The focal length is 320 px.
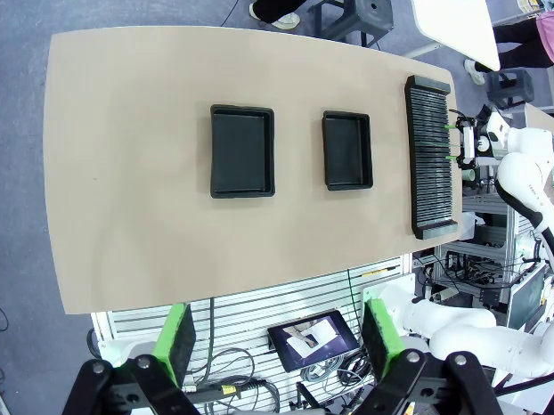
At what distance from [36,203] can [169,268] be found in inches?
41.53

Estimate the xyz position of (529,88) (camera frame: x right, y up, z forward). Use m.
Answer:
(2.349, 1.113, 2.167)

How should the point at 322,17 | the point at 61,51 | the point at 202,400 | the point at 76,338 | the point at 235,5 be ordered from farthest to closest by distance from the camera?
the point at 322,17 > the point at 235,5 > the point at 76,338 > the point at 202,400 > the point at 61,51

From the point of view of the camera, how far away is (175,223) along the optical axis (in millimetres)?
635

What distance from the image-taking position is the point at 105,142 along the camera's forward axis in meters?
0.564

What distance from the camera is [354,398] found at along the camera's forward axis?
1.005 m

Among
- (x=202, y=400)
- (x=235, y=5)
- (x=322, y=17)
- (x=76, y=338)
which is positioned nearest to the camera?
(x=202, y=400)

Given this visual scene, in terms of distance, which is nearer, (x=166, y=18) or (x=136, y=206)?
(x=136, y=206)

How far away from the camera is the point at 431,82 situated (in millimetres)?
840

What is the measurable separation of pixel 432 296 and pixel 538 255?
944 millimetres

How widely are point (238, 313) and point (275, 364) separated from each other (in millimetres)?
229

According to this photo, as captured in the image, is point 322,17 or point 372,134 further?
point 322,17

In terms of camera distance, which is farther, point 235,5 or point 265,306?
point 235,5

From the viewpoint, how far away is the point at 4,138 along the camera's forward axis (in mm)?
1084

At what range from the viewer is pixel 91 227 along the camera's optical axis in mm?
565

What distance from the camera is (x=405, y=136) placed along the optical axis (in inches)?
34.15

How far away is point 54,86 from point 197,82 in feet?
1.007

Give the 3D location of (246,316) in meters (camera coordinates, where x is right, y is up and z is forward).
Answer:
(-0.086, -0.306, 0.863)

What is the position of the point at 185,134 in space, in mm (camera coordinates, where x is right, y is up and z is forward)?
(-187, 151, 629)

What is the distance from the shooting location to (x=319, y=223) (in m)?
0.771

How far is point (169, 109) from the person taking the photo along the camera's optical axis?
61.0 centimetres

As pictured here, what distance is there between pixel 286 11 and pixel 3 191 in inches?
63.89

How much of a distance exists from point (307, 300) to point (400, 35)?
2.020 metres
